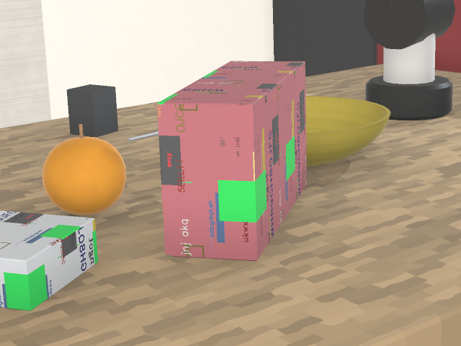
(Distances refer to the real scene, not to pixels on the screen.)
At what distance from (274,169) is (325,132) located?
13.2 centimetres

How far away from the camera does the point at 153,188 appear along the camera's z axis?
0.729 m

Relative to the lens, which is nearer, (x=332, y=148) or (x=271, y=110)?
(x=271, y=110)

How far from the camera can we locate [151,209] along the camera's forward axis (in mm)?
675

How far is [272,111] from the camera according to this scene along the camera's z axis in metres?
0.590

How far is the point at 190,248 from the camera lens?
0.570 meters

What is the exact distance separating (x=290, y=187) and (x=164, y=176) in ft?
0.415

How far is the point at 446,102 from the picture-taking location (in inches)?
37.44

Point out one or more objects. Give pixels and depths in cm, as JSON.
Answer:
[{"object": "box", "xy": [232, 158], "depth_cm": 54.8}]

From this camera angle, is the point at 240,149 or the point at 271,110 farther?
the point at 271,110

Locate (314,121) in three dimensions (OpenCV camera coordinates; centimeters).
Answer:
(7.9, -4.8, 86.7)

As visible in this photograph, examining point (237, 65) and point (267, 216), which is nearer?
point (267, 216)

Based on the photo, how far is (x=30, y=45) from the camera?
198.2 centimetres

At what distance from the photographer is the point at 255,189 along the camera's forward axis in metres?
0.550

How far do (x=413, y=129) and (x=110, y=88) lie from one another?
30.3cm

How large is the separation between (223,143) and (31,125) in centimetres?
48.7

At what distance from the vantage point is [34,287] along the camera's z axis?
19.73 inches

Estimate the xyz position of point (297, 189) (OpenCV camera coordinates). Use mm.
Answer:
(49, 12, 683)
